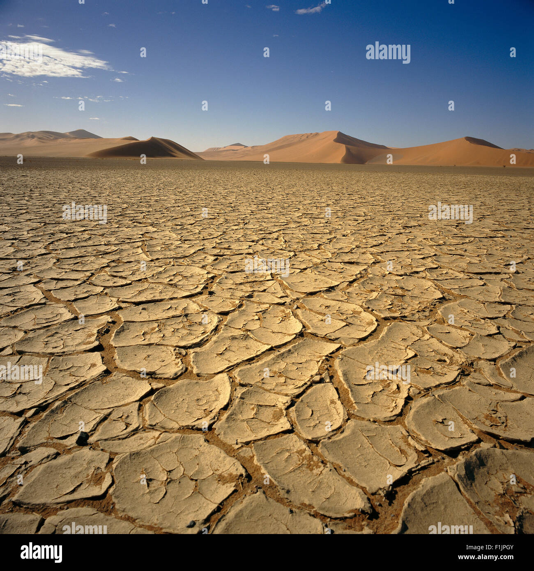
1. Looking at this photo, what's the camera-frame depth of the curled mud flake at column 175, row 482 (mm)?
Roughly 825 mm from the viewpoint.
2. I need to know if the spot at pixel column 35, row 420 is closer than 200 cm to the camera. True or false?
True.
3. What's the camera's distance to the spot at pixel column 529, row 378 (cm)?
About 89.2 cm.
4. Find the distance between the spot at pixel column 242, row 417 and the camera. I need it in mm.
Maybe 861 mm.
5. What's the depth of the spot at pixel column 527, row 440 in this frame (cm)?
Estimated at 84.6 cm.
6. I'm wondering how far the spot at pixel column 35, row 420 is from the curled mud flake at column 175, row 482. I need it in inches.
approx 13.1 in
